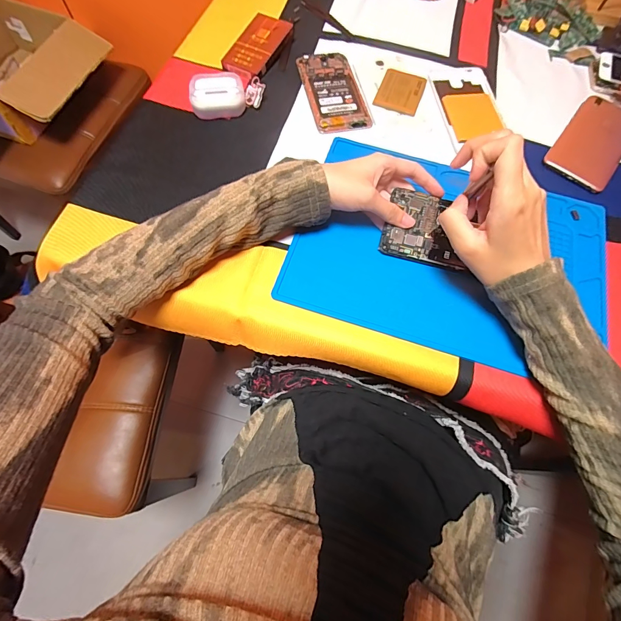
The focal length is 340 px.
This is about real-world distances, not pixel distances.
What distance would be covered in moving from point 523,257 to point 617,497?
0.20 meters

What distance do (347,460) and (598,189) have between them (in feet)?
1.38

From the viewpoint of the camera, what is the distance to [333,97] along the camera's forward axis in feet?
1.47

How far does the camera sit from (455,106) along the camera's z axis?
44.5 centimetres

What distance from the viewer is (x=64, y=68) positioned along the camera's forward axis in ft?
2.49

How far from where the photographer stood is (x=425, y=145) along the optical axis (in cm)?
42.6

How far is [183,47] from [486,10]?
18.32 inches

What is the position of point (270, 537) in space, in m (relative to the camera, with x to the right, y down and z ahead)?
(-0.026, 0.151, 0.229)

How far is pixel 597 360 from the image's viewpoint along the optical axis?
0.880 ft

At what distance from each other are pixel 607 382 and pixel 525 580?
0.92m

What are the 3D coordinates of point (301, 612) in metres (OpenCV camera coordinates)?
(-0.005, 0.168, 0.192)

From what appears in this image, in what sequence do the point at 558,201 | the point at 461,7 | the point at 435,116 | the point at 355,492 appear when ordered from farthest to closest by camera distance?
the point at 461,7
the point at 435,116
the point at 558,201
the point at 355,492

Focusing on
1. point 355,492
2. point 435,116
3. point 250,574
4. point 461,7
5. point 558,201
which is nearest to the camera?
point 250,574

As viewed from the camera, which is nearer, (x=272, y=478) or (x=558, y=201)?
(x=272, y=478)

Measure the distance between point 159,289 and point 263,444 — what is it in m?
0.19

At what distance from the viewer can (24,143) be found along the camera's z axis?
2.613 feet

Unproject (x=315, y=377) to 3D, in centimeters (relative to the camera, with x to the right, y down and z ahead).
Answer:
(0.6, 8.3, 42.5)

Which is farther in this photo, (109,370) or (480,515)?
(109,370)

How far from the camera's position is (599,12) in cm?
53.9

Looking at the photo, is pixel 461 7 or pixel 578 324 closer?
pixel 578 324

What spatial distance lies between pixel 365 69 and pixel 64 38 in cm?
75.9

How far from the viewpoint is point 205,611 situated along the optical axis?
0.17m

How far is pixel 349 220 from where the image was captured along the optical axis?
37.5 cm
